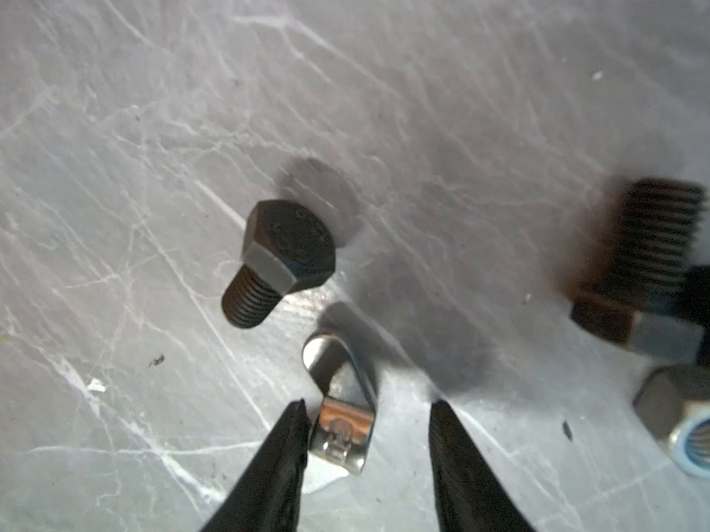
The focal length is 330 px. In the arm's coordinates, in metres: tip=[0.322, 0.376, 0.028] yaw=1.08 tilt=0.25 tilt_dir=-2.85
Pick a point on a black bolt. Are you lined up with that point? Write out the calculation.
Black bolt: pixel (279, 261)
Where the gripper would land: (364, 418)
Error right in the image ≈ -0.017 m
Error up in the image ≈ 0.049 m
Image right, in the arm's axes = (cos(yaw), sin(yaw)) = (cos(1.08), sin(1.08)) = (0.471, 0.882)
Image up, in the arm's axes = (-sin(yaw), cos(yaw)) = (-0.882, 0.471)
Move = error right · image right + error up · image up = -0.017 · (0.471, 0.882) + 0.049 · (-0.882, 0.471) = (-0.051, 0.008) m
New position = tip + move = (0.322, 0.376) + (-0.051, 0.008) = (0.271, 0.384) m
Distance to move = √((-0.051)² + 0.008²) = 0.052 m
Lined up (within 0.02 m)? 0.052 ≥ 0.02, so no
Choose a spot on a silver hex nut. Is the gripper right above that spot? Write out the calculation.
Silver hex nut: pixel (708, 420)
Where the gripper would land: (364, 418)
Error right in the image ≈ 0.085 m
Error up in the image ≈ 0.011 m
Image right, in the arm's axes = (cos(yaw), sin(yaw)) = (cos(1.08), sin(1.08)) = (0.471, 0.882)
Image up, in the arm's axes = (-sin(yaw), cos(yaw)) = (-0.882, 0.471)
Move = error right · image right + error up · image up = 0.085 · (0.471, 0.882) + 0.011 · (-0.882, 0.471) = (0.030, 0.080) m
New position = tip + move = (0.322, 0.376) + (0.030, 0.080) = (0.352, 0.456) m
Distance to move = √(0.030² + 0.080²) = 0.085 m
Lined up (within 0.02 m)? 0.085 ≥ 0.02, so no
